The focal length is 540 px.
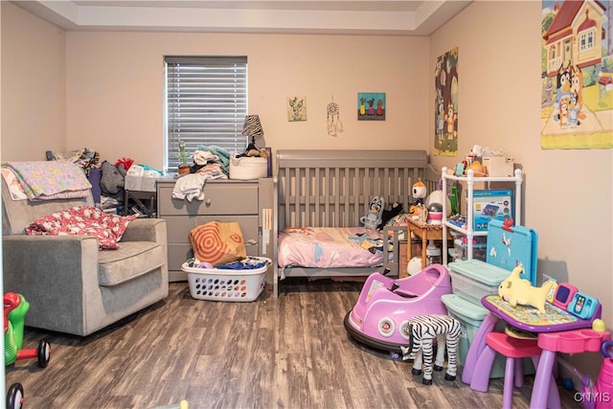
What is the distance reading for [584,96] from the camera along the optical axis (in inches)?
94.3

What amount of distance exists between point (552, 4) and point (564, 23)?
0.61 feet

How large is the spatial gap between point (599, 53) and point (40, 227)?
3091 mm

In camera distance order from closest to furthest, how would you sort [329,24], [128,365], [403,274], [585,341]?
[585,341], [128,365], [403,274], [329,24]

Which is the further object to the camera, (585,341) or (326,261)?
(326,261)

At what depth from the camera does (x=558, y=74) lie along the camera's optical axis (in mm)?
2617

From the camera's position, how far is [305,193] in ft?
15.8

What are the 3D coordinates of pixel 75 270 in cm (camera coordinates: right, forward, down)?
(-125, 290, 36)

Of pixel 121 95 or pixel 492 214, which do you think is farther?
pixel 121 95

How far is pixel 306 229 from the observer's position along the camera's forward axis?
4.57 m

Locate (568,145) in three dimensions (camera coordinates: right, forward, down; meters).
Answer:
(1.23, 2.53, -0.28)

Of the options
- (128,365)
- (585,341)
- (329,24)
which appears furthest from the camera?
(329,24)

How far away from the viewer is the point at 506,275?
2.47 m

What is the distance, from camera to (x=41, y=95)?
14.1 ft

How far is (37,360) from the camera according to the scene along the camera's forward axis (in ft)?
8.80

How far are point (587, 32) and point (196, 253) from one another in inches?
111

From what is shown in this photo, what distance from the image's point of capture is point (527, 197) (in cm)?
296

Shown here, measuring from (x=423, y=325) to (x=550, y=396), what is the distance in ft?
1.95

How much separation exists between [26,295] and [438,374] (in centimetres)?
228

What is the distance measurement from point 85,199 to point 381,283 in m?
2.16

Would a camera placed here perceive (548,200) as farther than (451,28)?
No

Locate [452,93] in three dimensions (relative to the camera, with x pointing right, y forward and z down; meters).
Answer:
(1.14, 4.21, -0.87)

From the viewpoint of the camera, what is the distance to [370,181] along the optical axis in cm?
477
